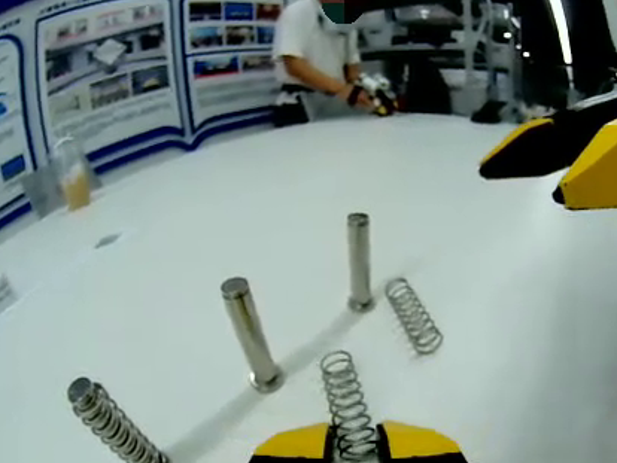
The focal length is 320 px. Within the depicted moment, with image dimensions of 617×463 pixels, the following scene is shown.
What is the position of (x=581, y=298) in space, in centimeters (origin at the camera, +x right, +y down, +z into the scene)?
(18.8, 4.0, 15.5)

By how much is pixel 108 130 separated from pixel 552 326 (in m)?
2.222

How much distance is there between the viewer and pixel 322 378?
0.459 ft

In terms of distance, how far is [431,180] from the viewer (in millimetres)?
404

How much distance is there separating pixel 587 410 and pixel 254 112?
103.24 inches

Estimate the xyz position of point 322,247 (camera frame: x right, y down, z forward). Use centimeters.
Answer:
(1.2, 1.3, 26.1)

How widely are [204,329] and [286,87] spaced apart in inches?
58.70

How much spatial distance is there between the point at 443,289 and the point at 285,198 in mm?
246

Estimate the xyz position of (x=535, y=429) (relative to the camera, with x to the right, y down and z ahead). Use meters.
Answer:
(0.096, 0.082, 0.088)

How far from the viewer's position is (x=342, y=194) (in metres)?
0.384

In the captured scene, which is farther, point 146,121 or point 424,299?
point 146,121

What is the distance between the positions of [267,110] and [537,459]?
8.866ft

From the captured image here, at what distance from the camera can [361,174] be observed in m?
0.454

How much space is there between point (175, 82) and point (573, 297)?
2340mm

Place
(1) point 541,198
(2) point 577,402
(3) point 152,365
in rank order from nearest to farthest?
1. (2) point 577,402
2. (3) point 152,365
3. (1) point 541,198

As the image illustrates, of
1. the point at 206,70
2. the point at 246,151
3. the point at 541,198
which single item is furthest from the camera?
the point at 206,70

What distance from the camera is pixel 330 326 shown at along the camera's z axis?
174mm

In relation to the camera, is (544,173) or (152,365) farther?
(152,365)

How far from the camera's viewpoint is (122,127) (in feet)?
5.700

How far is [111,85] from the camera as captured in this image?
157.9 centimetres

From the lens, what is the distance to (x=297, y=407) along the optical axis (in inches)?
5.00

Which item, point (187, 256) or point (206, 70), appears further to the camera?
point (206, 70)

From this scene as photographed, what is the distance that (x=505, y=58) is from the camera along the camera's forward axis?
258.1 cm
